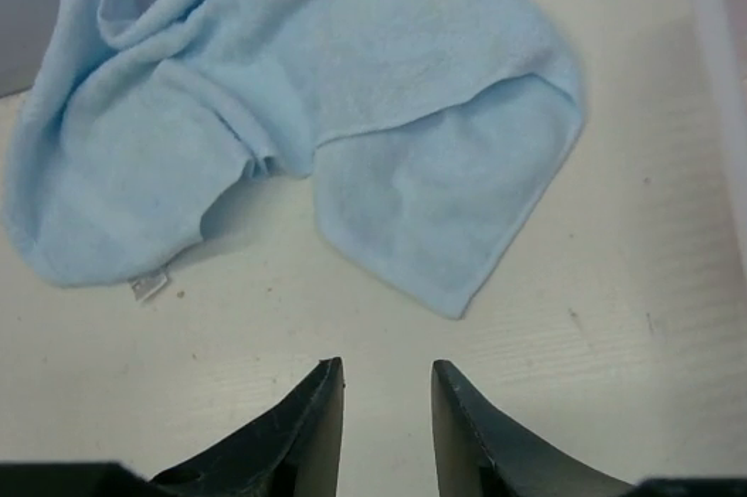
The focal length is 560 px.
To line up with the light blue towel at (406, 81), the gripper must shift right.
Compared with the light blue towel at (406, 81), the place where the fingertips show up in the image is lower.
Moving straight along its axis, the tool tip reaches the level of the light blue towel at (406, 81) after 25.8 cm.
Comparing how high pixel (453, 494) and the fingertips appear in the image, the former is lower.
